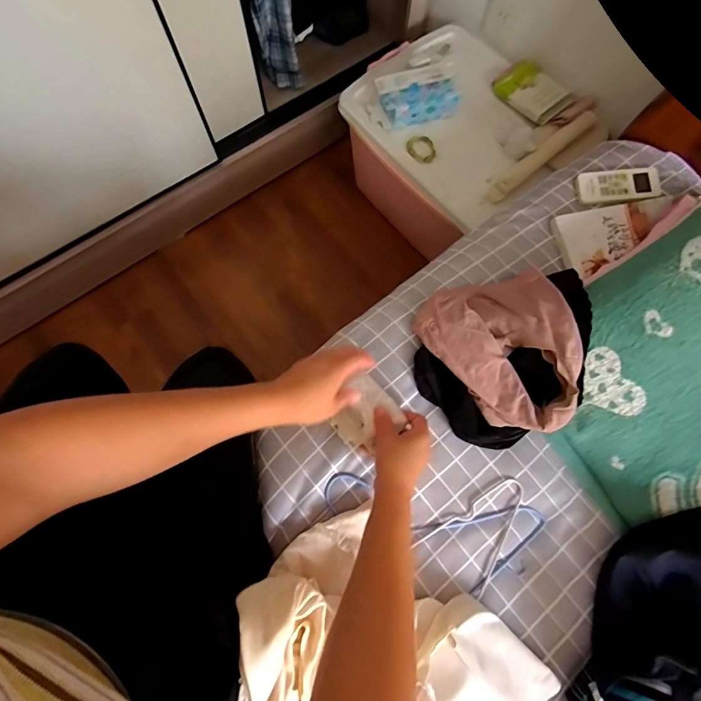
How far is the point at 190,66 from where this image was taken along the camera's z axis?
1023mm

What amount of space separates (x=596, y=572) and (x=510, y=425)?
216 mm

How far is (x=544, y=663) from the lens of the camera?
47.4 cm

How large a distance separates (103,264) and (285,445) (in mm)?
896

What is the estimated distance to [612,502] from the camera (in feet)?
1.759

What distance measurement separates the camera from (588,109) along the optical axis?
2.899ft

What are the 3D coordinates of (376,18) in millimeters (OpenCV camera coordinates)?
(82, -1043, 1224)

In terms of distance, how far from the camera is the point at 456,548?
0.520 meters

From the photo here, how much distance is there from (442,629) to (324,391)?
12.65 inches

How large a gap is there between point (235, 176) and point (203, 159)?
101mm

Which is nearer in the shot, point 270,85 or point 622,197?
point 622,197

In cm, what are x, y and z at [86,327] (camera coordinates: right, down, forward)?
(-72.7, -6.4, 107.3)

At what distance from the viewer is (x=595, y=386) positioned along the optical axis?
523mm

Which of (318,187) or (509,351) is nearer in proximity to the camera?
(509,351)

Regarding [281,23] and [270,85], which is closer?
[281,23]

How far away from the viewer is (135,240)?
3.573 feet

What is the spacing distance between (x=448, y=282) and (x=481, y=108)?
0.596 m

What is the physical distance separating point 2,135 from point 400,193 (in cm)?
93.7

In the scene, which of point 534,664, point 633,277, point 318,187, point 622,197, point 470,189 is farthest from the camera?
point 318,187

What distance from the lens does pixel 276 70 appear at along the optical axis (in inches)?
43.91

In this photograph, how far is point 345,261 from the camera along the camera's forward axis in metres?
1.147

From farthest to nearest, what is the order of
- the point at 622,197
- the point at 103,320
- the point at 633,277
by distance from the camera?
the point at 103,320
the point at 622,197
the point at 633,277

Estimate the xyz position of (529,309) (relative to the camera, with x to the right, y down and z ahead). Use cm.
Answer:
(24.9, -5.8, 54.5)
